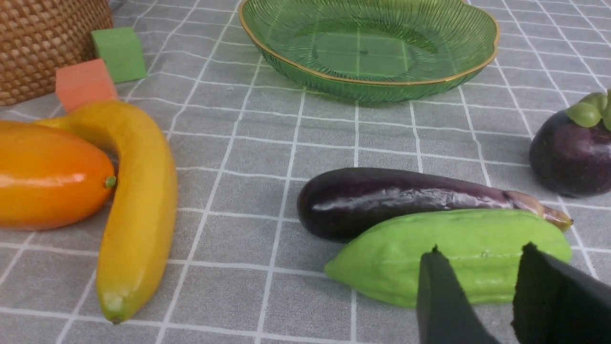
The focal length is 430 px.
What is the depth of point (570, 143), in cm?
28.3
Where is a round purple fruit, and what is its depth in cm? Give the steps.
Pixel: (574, 153)
Edges: (569, 107), (569, 197)
Apparent span = 197 - 107 = 90 px
Physical span ≈ 6.2 cm
Depth = focal length * physical span / apparent span = 430 * 6.2 / 90 = 29.6 cm
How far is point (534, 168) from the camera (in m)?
0.319
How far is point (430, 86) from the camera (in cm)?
36.1
